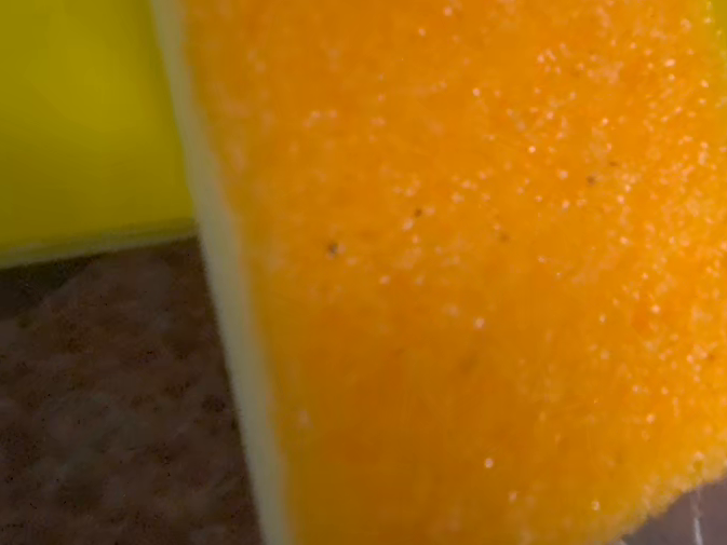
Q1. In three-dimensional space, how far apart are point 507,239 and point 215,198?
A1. Approximately 2.9 centimetres.

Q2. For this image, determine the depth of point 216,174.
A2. 7.1 centimetres from the camera.

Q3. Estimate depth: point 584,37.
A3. It's about 8.2 centimetres away.

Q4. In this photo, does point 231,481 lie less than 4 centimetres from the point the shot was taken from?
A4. Nope.

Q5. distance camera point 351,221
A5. That's 7.2 centimetres.

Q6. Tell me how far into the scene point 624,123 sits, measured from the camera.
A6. Somewhere near 8.2 centimetres.

